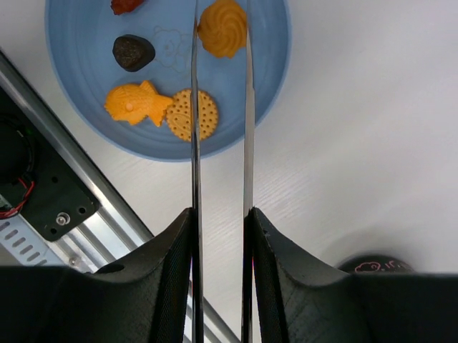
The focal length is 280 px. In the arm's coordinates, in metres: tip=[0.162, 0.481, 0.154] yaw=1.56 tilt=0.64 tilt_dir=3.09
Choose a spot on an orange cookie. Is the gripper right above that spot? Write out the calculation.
Orange cookie: at (179, 112)
Going straight down, the gripper lands at: (220, 163)
Error right in the picture ≈ -0.037 m
Error up in the picture ≈ 0.050 m
Picture right, in the arm's axes = (cos(yaw), sin(yaw)) = (cos(1.56), sin(1.56)) = (0.011, 1.000)
Picture up, in the arm's axes = (-sin(yaw), cos(yaw)) = (-1.000, 0.011)
Move = error right * picture right + error up * picture up = -0.037 * (0.011, 1.000) + 0.050 * (-1.000, 0.011) = (-0.050, -0.036) m
Goal = tip + move = (0.162, 0.481) + (-0.050, -0.036) = (0.112, 0.445) m
Length of the move = sqrt((-0.050)^2 + (-0.036)^2) = 0.062 m
Lined up (within 0.02 m)? 0.062 >= 0.02, so no
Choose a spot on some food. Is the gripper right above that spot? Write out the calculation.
Food: at (222, 28)
Going straight down, the gripper lands at: (220, 163)
Error right in the picture ≈ 0.001 m
Error up in the picture ≈ 0.109 m
Picture right, in the arm's axes = (cos(yaw), sin(yaw)) = (cos(1.56), sin(1.56)) = (0.011, 1.000)
Picture up, in the arm's axes = (-sin(yaw), cos(yaw)) = (-1.000, 0.011)
Move = error right * picture right + error up * picture up = 0.001 * (0.011, 1.000) + 0.109 * (-1.000, 0.011) = (-0.109, 0.002) m
Goal = tip + move = (0.162, 0.481) + (-0.109, 0.002) = (0.053, 0.483) m
Length of the move = sqrt((-0.109)^2 + 0.002^2) = 0.109 m
Lined up (within 0.02 m)? 0.109 >= 0.02, so no
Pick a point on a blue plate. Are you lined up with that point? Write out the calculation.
Blue plate: at (83, 28)
Going straight down, the gripper lands at: (220, 163)
Error right in the picture ≈ -0.116 m
Error up in the picture ≈ 0.120 m
Picture right, in the arm's axes = (cos(yaw), sin(yaw)) = (cos(1.56), sin(1.56)) = (0.011, 1.000)
Picture up, in the arm's axes = (-sin(yaw), cos(yaw)) = (-1.000, 0.011)
Move = error right * picture right + error up * picture up = -0.116 * (0.011, 1.000) + 0.120 * (-1.000, 0.011) = (-0.121, -0.115) m
Goal = tip + move = (0.162, 0.481) + (-0.121, -0.115) = (0.041, 0.366) m
Length of the move = sqrt((-0.121)^2 + (-0.115)^2) = 0.167 m
Lined up (within 0.02 m)? 0.167 >= 0.02, so no
